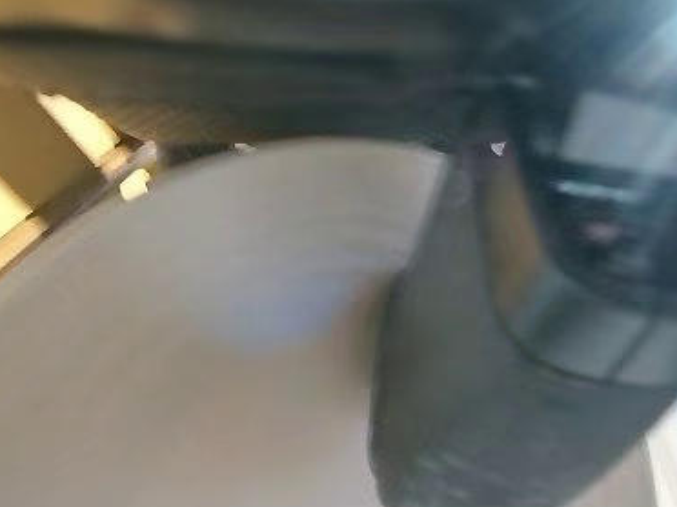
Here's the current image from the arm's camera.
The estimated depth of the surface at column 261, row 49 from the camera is 0.09 m.
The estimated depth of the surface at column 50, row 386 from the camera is 0.10 m.
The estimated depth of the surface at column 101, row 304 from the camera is 0.11 m.
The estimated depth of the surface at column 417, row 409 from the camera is 0.10 m.
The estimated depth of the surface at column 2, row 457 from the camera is 0.09 m.
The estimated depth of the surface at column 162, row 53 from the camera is 0.07 m.
